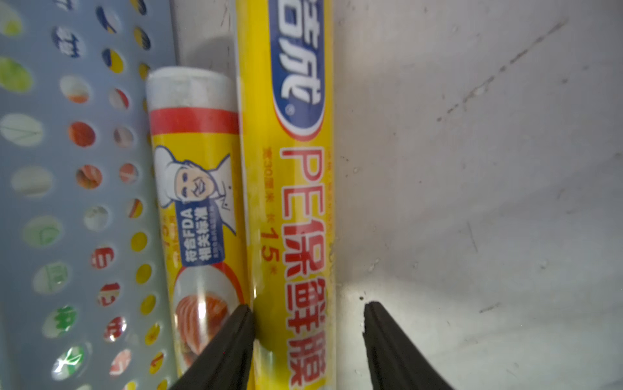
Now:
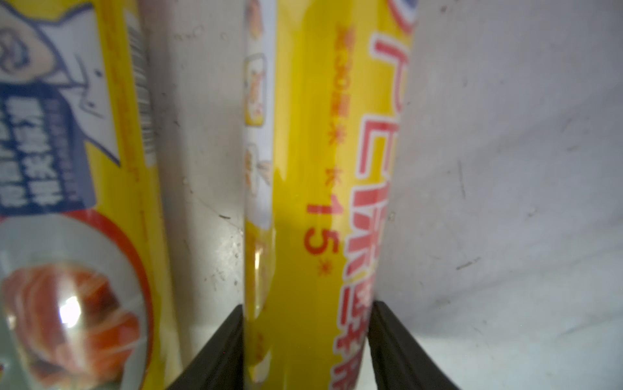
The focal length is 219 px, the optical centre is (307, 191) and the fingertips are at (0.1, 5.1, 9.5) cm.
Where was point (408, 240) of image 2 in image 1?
[432, 285]
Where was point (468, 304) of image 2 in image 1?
[495, 344]
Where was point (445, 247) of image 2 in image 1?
[466, 292]
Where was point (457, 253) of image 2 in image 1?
[477, 297]
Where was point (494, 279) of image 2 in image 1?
[516, 321]
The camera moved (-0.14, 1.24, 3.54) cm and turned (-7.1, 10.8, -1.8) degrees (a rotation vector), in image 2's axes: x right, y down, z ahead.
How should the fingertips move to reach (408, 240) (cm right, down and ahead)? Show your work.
Same point in image 1: (432, 285)
Lens distortion: small
Without the rotation = (432, 285) rotated by (7.1, -10.8, 1.8) degrees = (376, 251)
Disparity in x = 376 - 408 = -32 px
Pixels from centre = 376 - 307 = 69 px
Depth = (focal length * move right - pixels from centre * move ahead) / disparity = (219 * (-0.14) - 69 * 3.54) / (-32) = (-30.66 - 244.26) / (-32) = -274.92 / (-32) = 8.6 cm
Right of the camera = (x - centre x) * depth / focal length = (408 - 307) * 8.6 / 219 = 4.0 cm
Down from the camera = (y - centre y) * depth / focal length = (240 - 191) * 8.6 / 219 = 1.9 cm
From the fingertips = (right, down, depth) - fingertips = (4.0, 1.9, 8.6) - (0.1, 5.1, 9.5) = (3.9, -3.2, -0.9) cm
If I closed now, would that point be between the fingertips? no
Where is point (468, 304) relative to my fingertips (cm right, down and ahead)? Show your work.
Same point in image 1: (495, 344)
Lens distortion: small
Without the rotation = (495, 344) rotated by (7.1, -10.8, 1.8) degrees = (420, 296)
Disparity in x = 420 - 468 = -48 px
Pixels from centre = 420 - 307 = 113 px
Depth = (focal length * move right - pixels from centre * move ahead) / disparity = (219 * (-0.14) - 113 * 3.54) / (-48) = (-30.66 - 400.02) / (-48) = -430.68 / (-48) = 9.0 cm
Right of the camera: about 6.6 cm
Down from the camera: about 4.4 cm
From the fingertips = (right, down, depth) - fingertips = (6.6, 4.4, 9.0) - (0.1, 5.1, 9.5) = (6.5, -0.7, -0.5) cm
If I closed now, would that point be between the fingertips? no
